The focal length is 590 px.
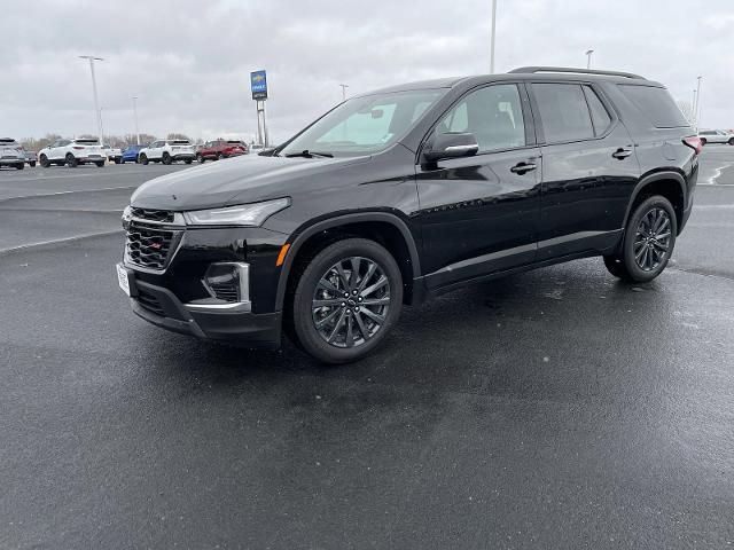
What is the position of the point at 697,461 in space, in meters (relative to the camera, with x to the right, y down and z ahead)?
(1.52, 0.86, 2.71)

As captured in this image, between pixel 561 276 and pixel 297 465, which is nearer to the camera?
pixel 297 465

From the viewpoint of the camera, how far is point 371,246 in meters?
3.77

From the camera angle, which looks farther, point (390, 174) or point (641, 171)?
point (641, 171)

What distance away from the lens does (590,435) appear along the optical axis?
294 cm

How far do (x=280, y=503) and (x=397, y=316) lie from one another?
1.79 metres

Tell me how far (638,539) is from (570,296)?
11.0 feet

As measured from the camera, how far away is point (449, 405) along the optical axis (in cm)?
330

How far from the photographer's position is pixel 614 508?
239 centimetres

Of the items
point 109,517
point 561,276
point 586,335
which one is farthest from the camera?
point 561,276

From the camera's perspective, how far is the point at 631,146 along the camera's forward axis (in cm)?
507

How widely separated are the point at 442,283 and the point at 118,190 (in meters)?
15.1

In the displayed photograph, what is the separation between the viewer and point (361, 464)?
8.98 ft

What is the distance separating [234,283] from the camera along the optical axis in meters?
3.37

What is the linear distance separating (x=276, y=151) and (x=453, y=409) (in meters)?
2.63

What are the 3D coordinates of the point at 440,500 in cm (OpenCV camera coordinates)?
(31, 94, 246)

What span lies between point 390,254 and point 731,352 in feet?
7.82

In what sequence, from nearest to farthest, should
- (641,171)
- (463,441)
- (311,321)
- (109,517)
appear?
1. (109,517)
2. (463,441)
3. (311,321)
4. (641,171)

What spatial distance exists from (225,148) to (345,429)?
132 feet

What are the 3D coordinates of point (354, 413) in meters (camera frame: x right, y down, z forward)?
(-0.07, 0.75, 3.23)

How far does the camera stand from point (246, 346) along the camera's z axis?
3.51 m

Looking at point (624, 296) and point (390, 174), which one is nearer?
point (390, 174)

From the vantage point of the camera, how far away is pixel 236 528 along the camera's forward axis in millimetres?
2305
